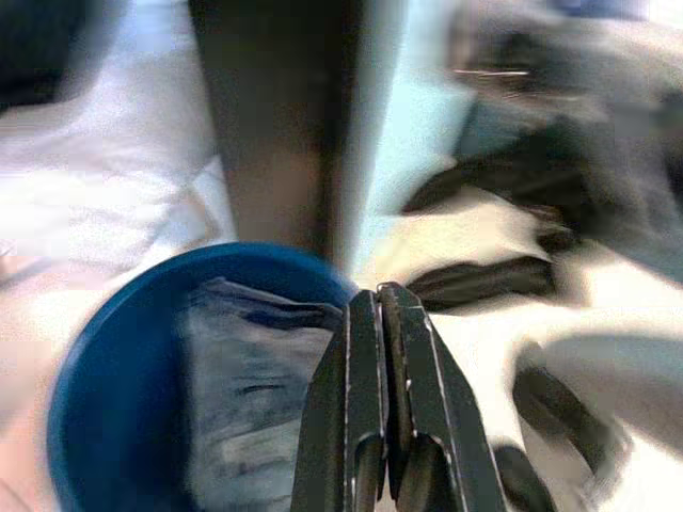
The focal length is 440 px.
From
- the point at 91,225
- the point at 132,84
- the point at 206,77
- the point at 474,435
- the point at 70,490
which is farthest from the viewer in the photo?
the point at 91,225

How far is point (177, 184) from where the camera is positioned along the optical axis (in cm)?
55.5

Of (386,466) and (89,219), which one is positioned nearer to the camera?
(386,466)

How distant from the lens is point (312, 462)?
2.66 inches

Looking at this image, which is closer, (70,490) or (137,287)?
(70,490)

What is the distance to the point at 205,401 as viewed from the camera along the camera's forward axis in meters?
0.53

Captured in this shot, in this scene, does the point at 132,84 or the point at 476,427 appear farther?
the point at 132,84

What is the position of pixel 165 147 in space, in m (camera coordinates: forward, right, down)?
(0.513, -0.212, -0.128)

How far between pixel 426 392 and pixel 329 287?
368 millimetres

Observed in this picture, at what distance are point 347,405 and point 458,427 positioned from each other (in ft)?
0.06

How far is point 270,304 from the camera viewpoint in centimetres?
47.7

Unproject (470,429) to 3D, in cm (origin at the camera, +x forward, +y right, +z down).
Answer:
(6.4, 1.9, 2.6)

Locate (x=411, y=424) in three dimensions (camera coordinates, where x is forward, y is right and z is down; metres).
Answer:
(0.065, 0.010, 0.025)

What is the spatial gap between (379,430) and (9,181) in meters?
0.54

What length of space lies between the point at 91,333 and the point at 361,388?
0.40 metres

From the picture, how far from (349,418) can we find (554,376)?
0.38 meters

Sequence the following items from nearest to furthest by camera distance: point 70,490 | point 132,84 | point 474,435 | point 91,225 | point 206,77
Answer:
1. point 474,435
2. point 70,490
3. point 206,77
4. point 132,84
5. point 91,225

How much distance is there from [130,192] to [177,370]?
0.22 metres

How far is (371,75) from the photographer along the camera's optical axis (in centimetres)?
32.8

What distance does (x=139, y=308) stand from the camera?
1.436 ft

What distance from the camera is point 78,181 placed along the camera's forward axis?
484mm

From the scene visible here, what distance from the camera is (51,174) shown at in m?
0.46

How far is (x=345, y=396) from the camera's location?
71 mm
